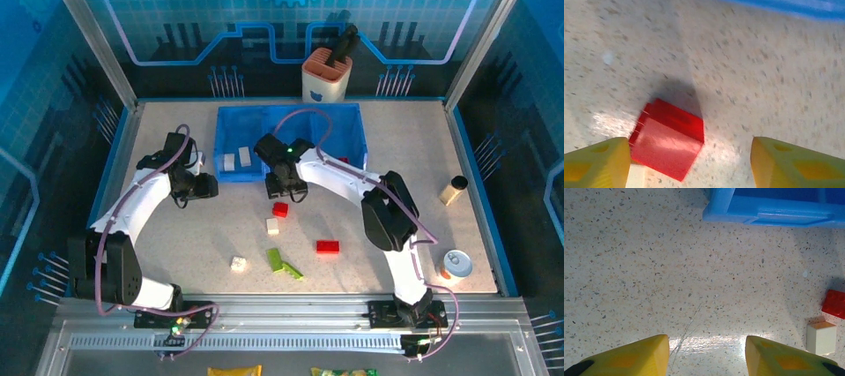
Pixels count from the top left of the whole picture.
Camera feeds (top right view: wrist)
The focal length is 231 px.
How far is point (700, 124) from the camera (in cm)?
16.0
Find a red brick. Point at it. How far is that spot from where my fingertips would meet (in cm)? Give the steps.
Where the fingertips would meet: at (690, 149), depth: about 9.3 cm
Red brick: at (668, 138), depth: about 13.7 cm
Forward = object depth - fingertip depth = 13.7 - 9.3 = 4.4 cm
Right of the fingertips: about -1.2 cm
Down from the fingertips: about 1.0 cm
Straight-line distance = sqrt(forward^2 + right^2 + down^2) = sqrt(4.4^2 + (-1.2)^2 + 1.0^2) = 4.7 cm
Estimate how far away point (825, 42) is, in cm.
15.3
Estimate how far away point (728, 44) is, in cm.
15.7
